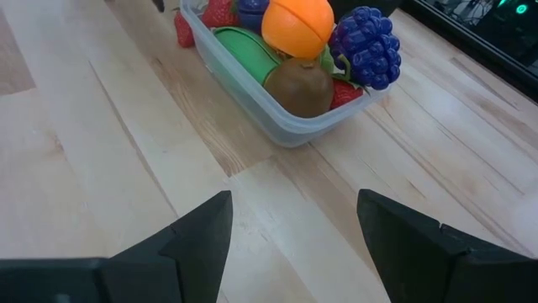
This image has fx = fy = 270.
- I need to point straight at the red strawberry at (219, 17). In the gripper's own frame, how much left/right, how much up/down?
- Left 5.5cm and up 8.4cm
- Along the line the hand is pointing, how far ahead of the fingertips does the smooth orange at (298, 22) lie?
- 11.0cm
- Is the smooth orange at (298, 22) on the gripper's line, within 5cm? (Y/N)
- N
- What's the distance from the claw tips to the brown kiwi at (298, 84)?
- 10.0cm
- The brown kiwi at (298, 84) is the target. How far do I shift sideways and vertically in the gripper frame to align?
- Right 0.8cm and up 3.4cm
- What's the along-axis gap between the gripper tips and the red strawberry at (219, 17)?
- 16.9cm
